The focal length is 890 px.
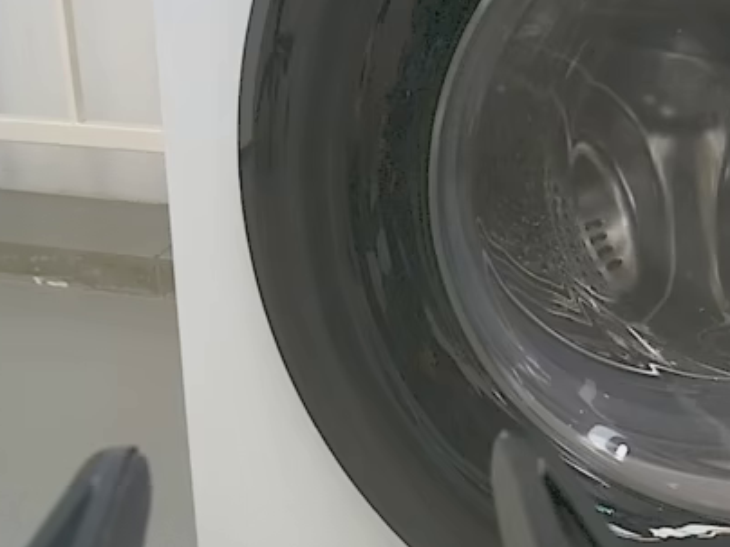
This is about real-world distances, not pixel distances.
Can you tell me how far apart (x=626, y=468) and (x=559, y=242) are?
0.120 m

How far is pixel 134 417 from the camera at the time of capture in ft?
3.229

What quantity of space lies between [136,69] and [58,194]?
0.299 metres

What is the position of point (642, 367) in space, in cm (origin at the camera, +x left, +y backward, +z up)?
(-14.4, -46.4, -5.0)

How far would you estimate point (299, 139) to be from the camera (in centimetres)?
40.1

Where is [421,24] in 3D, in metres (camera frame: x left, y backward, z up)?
(-0.025, -0.393, 0.108)

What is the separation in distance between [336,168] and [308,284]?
5.8 centimetres

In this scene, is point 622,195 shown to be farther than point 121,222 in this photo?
No

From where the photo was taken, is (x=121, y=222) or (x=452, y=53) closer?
(x=452, y=53)

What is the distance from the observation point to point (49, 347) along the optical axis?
1.139 meters

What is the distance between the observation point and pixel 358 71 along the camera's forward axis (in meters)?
0.396

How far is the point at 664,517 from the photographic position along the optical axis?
43.4 cm

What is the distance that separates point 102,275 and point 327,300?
0.922m

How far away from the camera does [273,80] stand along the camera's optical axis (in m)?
0.391

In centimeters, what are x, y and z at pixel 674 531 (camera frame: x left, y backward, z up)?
(-15.2, -43.2, -12.7)

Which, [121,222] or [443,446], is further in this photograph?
[121,222]

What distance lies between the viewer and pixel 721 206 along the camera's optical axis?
43.3 cm

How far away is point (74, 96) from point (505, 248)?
3.168ft

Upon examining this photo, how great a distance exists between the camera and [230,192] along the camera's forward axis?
446 mm

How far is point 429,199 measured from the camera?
0.440 metres

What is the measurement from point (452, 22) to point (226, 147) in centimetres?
12.4
